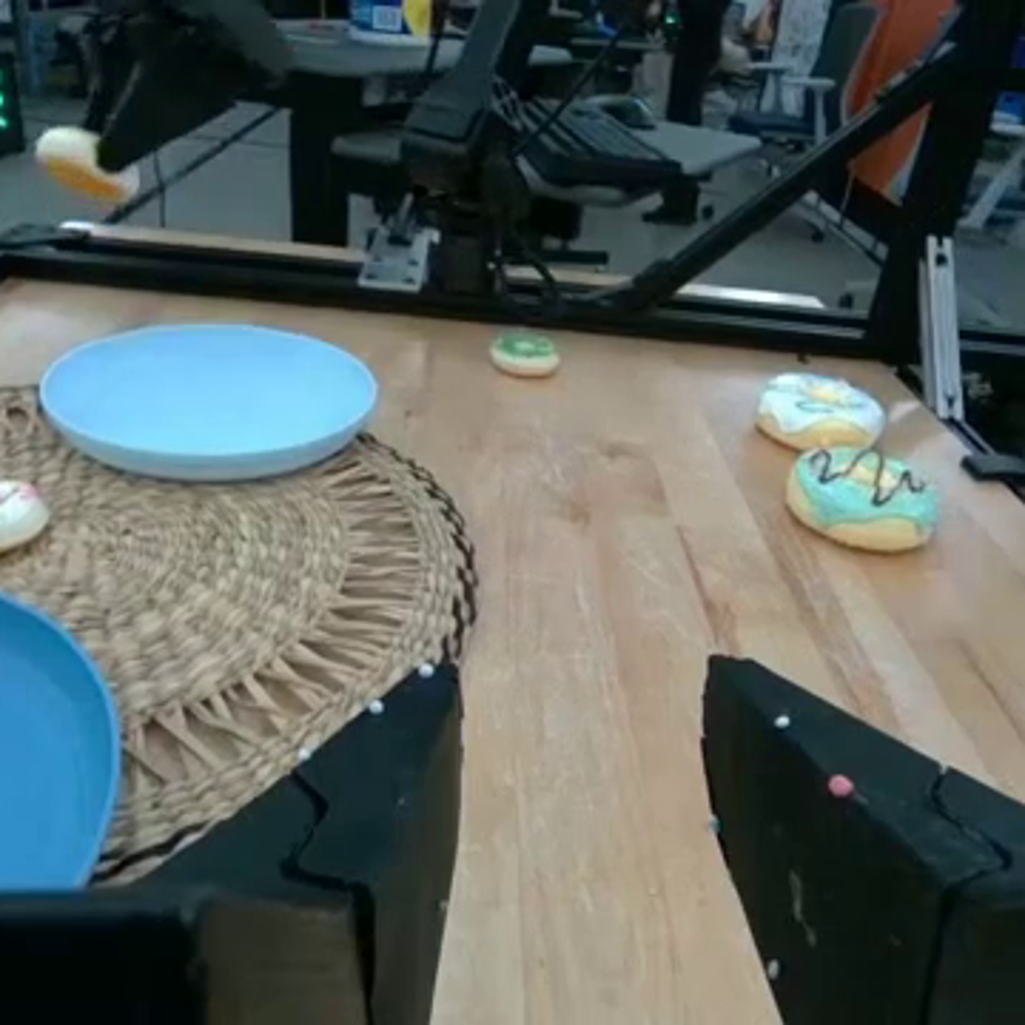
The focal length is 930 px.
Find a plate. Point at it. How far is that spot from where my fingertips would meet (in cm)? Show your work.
Where the fingertips would meet: at (574, 683), depth ≈ 11.0 cm
Plate: at (206, 400), depth ≈ 54.3 cm
Forward = object depth − fingertip depth = 54.3 − 11.0 = 43.3 cm
Right of the fingertips ≈ -17.7 cm
Down from the fingertips ≈ -9.1 cm
Distance = √(forward² + right² + down²) = √(43.3² + (-17.7)² + (-9.1)²) = 47.7 cm
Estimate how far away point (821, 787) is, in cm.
7.5
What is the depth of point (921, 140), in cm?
69.1
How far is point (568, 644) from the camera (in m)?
0.400
